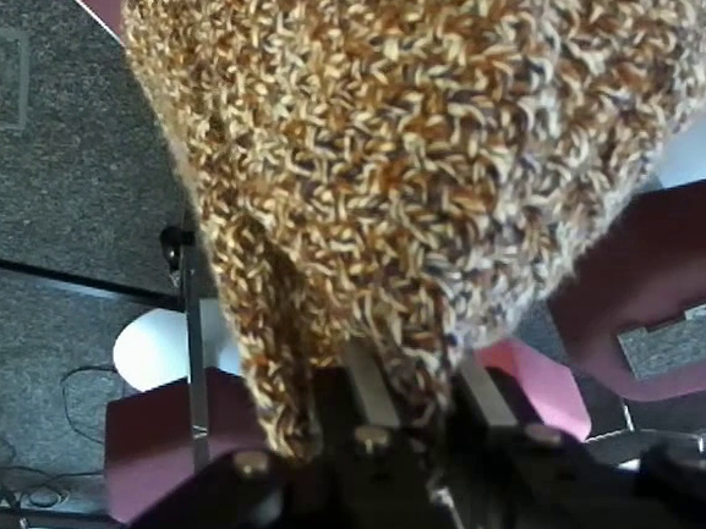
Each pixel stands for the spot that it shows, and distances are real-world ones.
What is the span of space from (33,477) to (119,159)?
1323 mm

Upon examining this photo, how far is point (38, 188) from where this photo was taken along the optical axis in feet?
5.273

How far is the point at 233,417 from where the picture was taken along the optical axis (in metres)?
1.701

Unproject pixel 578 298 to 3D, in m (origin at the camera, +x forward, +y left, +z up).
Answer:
(1.636, -0.415, -0.066)

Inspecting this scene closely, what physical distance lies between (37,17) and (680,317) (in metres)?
1.233

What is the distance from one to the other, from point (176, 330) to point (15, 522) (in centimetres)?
100.1

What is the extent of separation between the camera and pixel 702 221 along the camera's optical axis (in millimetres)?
1514

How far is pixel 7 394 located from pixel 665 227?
1.608m

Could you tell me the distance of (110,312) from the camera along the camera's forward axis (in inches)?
76.41

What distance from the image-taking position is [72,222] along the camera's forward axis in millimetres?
1692

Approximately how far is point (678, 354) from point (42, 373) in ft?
4.802

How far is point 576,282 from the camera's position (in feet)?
5.367

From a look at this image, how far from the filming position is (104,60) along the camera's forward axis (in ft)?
4.671

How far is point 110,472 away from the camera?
1.728 metres

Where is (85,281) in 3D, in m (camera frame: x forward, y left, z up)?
(1.634, 0.540, -0.034)

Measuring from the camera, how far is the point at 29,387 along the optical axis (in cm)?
211.0

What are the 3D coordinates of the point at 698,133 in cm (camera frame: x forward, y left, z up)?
(180.8, -68.6, 26.2)
